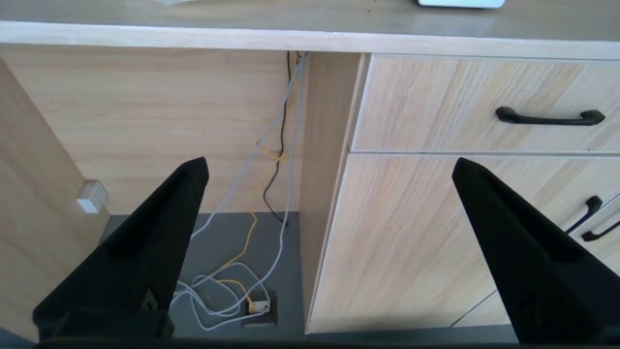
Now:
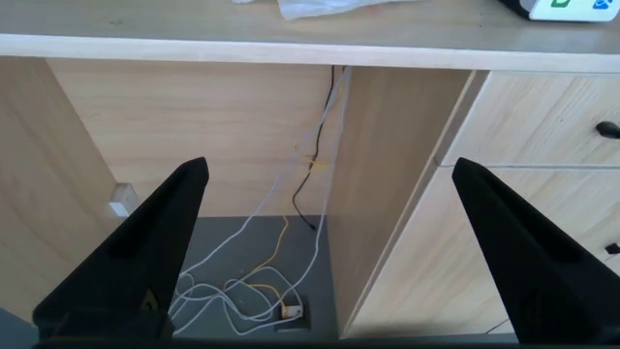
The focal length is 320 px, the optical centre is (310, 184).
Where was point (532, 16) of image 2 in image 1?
[421, 2]
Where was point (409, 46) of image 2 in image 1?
[284, 28]
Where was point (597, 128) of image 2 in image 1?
[496, 113]
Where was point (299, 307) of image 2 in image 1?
[267, 302]
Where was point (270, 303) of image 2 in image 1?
[237, 299]
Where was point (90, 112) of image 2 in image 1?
[51, 108]
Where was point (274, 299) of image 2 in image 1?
[241, 294]
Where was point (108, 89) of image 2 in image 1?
[67, 84]
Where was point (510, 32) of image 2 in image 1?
[395, 15]
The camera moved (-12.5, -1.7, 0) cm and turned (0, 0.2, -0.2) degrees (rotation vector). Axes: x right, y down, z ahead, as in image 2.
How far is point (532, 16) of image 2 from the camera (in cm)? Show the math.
Same point in image 1: (421, 2)
Lens distortion: small
With the camera's turn undone = (421, 2) rotated by (0, -0.2, 0.2) degrees = (420, 3)
Shift in x = 420 - 532 = -112 px
Pixels from centre = 420 - 310 = 110 px
Depth = (focal length × move right - pixels from centre × move ahead) / shift = (320 × (-12.5) - 110 × 0) / (-112) = (-4000 - 0) / (-112) = -4000 / (-112) = 35.7 cm
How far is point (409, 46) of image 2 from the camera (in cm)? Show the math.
Same point in image 1: (284, 28)
Lens distortion: small
With the camera's turn undone = (284, 28) rotated by (0, -0.2, 0.2) degrees = (283, 28)
Shift in x = 283 - 409 = -126 px
Pixels from centre = 283 - 310 = -27 px
Depth = (focal length × move right - pixels from centre × move ahead) / shift = (320 × (-12.5) - (-27) × 0) / (-126) = (-4000 - 0) / (-126) = -4000 / (-126) = 31.7 cm
